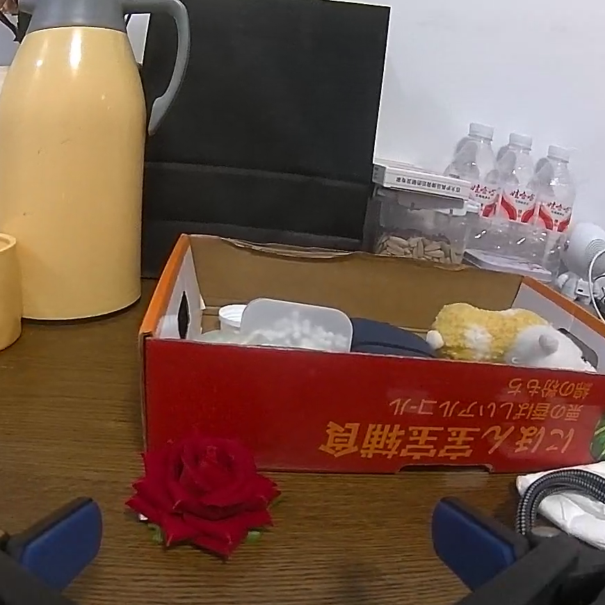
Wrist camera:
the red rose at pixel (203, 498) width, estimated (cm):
5.7
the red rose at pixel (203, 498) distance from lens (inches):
7.9
